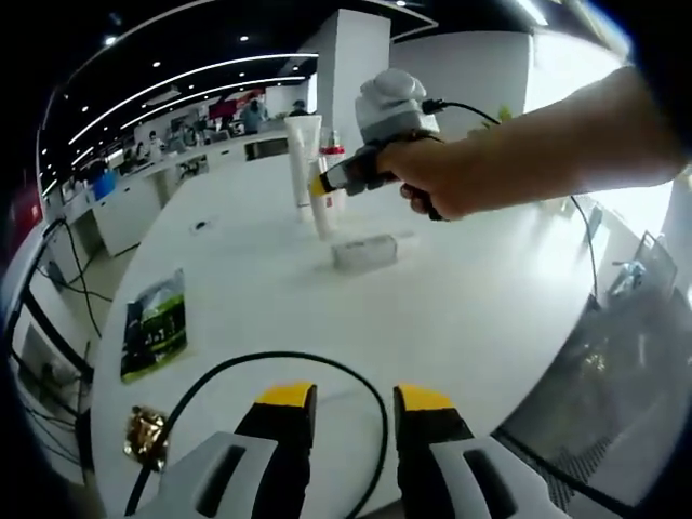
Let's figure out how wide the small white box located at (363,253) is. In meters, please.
0.040 m
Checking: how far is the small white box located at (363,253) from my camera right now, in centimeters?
28.2 cm
